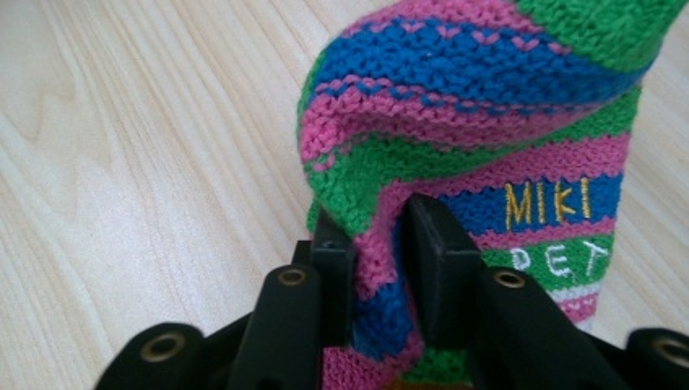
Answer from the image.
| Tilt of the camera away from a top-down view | 15° |
